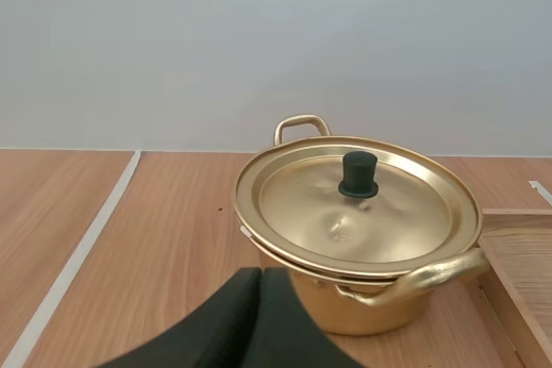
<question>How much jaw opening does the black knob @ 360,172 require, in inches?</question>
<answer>Somewhere near 0.8 in.</answer>
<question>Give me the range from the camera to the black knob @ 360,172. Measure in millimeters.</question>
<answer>Close to 273 mm.</answer>
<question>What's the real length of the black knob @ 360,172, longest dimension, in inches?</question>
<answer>1.3 in or so.</answer>
